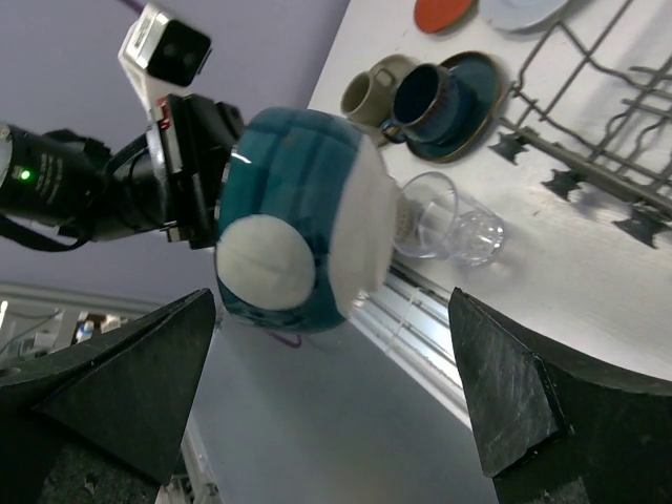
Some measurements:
### Give me the fingertip distance to the cup at column 433, row 102. Reply in plain English.
The Euclidean distance from the gripper fingertips to the cup at column 433, row 102 is 35.6 centimetres.

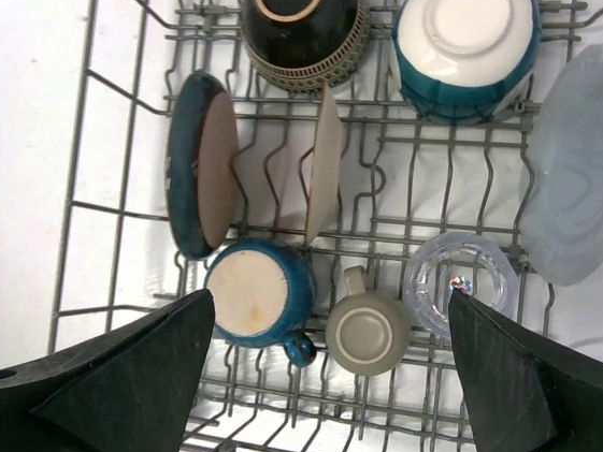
### Give me the fingertip distance to the rack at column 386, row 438. Reply in plain English.
The Euclidean distance from the gripper fingertips to the rack is 24.3 centimetres.

